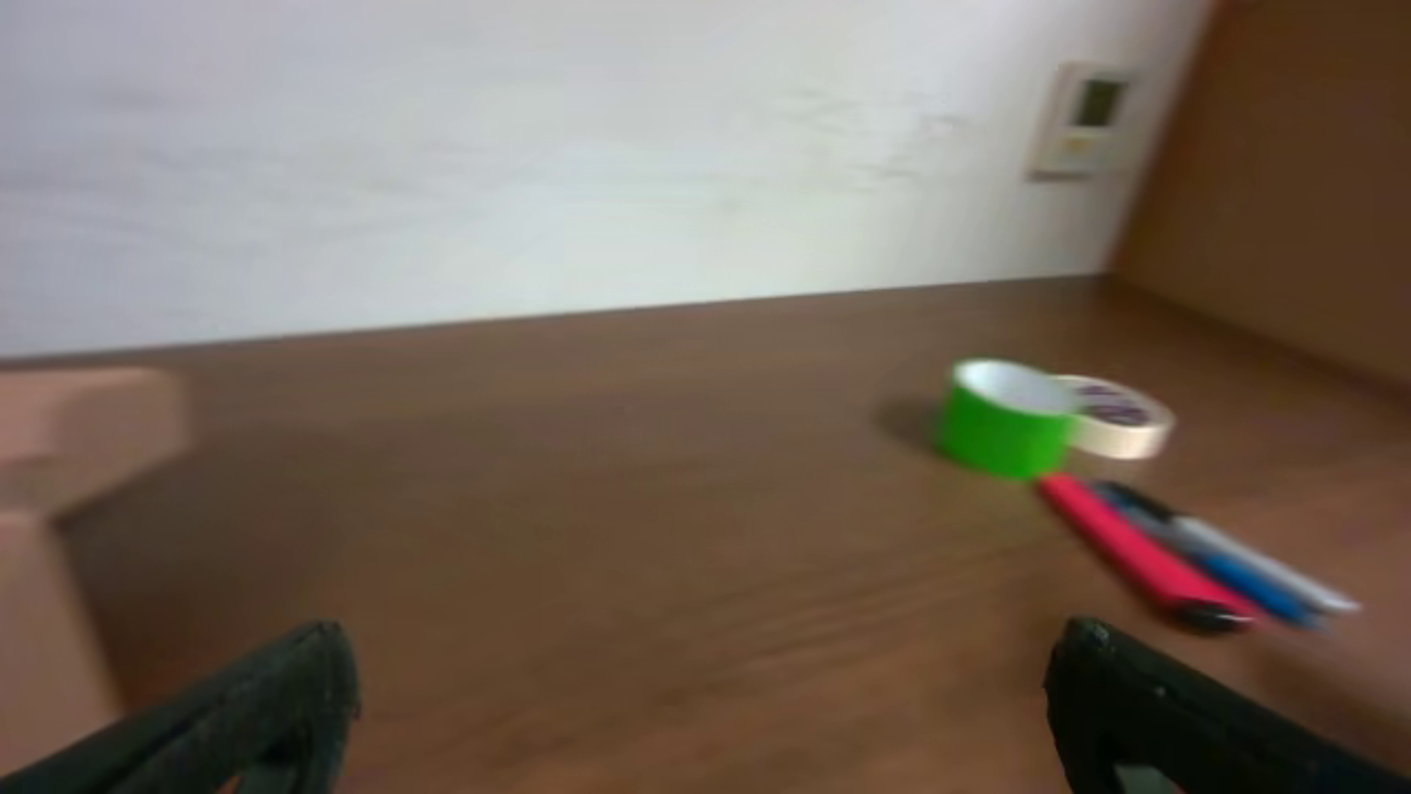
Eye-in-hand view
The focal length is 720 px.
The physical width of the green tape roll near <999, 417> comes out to 3.1 in.
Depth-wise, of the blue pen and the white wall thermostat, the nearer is the blue pen.
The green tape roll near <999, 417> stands 1.8 in high.
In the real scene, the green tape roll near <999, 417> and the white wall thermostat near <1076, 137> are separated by 21.5 in, point to point.
